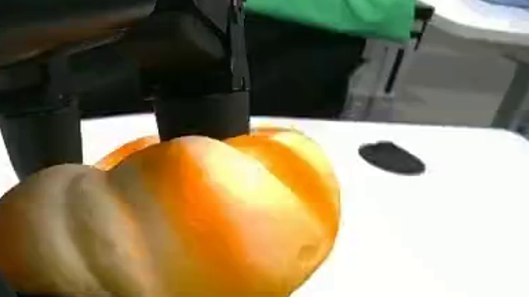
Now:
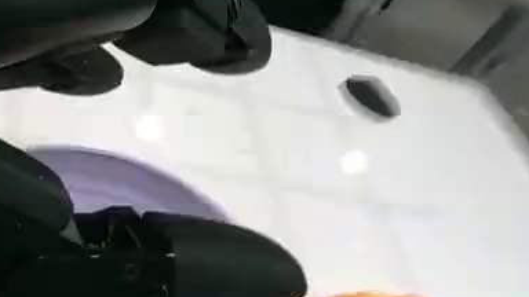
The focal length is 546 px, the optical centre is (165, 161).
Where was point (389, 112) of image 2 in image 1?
[413, 168]
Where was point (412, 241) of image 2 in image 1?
[480, 287]
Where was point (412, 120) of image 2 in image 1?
[443, 170]
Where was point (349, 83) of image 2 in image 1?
[362, 150]
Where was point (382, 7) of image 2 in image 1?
[386, 90]
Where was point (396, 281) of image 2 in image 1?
out of view
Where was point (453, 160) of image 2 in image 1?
[502, 202]
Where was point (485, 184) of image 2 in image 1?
out of view
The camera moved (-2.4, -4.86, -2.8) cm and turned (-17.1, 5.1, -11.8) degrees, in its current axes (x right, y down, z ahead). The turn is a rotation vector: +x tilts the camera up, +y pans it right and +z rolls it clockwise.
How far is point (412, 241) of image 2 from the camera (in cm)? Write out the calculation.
Same point in image 1: (480, 287)
Lens distortion: small
Without the rotation = (480, 287) rotated by (17.1, -5.1, 11.8) degrees = (395, 173)
Shift in y = 173 - 241 = -68 px
Pixels from centre = 173 - 161 = 12 px
Depth = (focal length · move down - pixels from centre · move ahead) / shift = (546 · (-4.86) - 12 · (-2.8)) / (-68) = (-2653.56 - (-33.6)) / (-68) = -2619.96 / (-68) = 38.5 cm
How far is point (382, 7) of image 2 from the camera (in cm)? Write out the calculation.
Same point in image 1: (386, 90)
Lens distortion: small
Without the rotation = (386, 90) rotated by (17.1, -5.1, 11.8) degrees = (373, -35)
Shift in y = -35 - 7 = -42 px
Pixels from centre = -35 - 161 = -196 px
Depth = (focal length · move down - pixels from centre · move ahead) / shift = (546 · (-4.86) - (-196) · (-2.8)) / (-42) = (-2653.56 - 548.8) / (-42) = -3202.36 / (-42) = 76.2 cm
